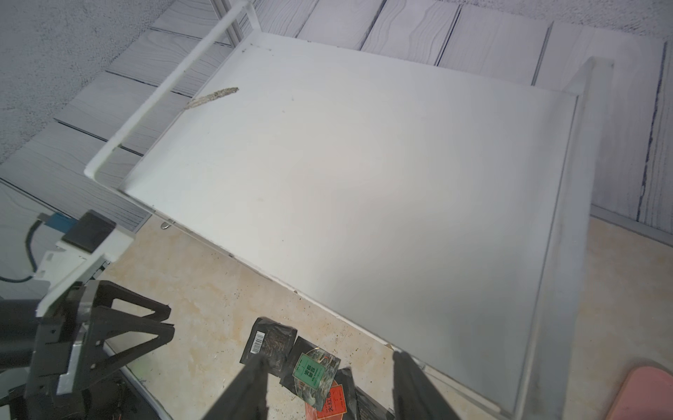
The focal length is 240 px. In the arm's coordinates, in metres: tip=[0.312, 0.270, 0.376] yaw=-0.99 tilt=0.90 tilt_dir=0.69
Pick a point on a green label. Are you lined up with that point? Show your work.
Green label: at (309, 371)
Spot straight below the gripper: (360, 344)
Error right in the image: about -0.089 m
Error up in the image: about -0.039 m
Image right, in the arm's axes = (cos(yaw), sin(yaw)) = (cos(-0.99), sin(-0.99)) = (0.549, -0.836)
Image up, in the arm's axes = (-sin(yaw), cos(yaw)) = (0.836, 0.549)
Move = error right * image right + error up * image up = -0.089 * (0.549, -0.836) + (-0.039) * (0.836, 0.549) = (-0.081, 0.053) m
New position = tip + move = (0.312, 0.270) + (-0.081, 0.053) = (0.231, 0.323) m
Distance to move = sqrt((-0.081)^2 + 0.053^2) = 0.097 m
Lined up (within 0.02 m)? 0.097 >= 0.02, so no
